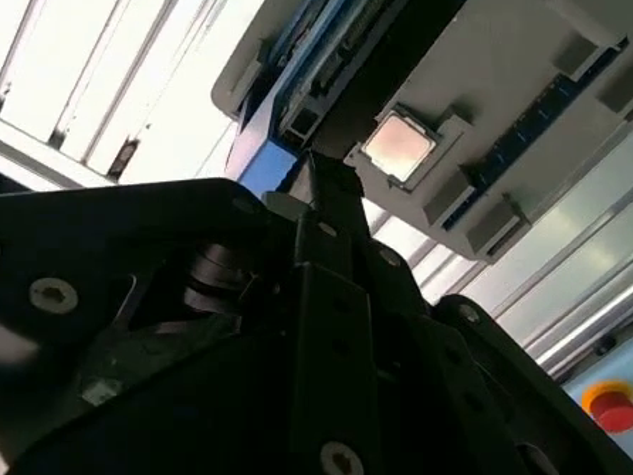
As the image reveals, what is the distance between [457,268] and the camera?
0.398 m

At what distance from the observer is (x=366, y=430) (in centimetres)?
7.2

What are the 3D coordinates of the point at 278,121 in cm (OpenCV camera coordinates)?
(-1.2, -3.7, 17.8)

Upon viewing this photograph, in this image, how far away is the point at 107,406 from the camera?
0.214 feet

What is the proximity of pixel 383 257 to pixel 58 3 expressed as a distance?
0.265m

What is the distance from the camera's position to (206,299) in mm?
107

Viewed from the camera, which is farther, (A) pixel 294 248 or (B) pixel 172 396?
(A) pixel 294 248

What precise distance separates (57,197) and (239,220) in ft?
0.108

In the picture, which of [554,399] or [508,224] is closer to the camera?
[554,399]

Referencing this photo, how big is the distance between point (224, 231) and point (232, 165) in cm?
10.9

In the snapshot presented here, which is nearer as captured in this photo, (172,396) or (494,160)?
(172,396)

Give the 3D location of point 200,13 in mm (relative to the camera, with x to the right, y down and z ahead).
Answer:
(-63, -123, 301)

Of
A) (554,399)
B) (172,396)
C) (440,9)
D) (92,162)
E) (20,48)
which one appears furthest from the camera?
(92,162)

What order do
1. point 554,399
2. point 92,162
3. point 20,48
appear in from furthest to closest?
point 92,162
point 20,48
point 554,399

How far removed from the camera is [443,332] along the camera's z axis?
100mm

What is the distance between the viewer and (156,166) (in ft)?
1.150

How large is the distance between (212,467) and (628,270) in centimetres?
40.6

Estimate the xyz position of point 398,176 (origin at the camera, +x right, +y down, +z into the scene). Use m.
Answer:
(0.047, -0.036, 0.333)

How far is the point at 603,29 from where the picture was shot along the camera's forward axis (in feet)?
0.546

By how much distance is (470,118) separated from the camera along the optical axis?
0.327 meters

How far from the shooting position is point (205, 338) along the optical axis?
9.8 cm

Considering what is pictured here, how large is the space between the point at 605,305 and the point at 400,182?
19.7 centimetres
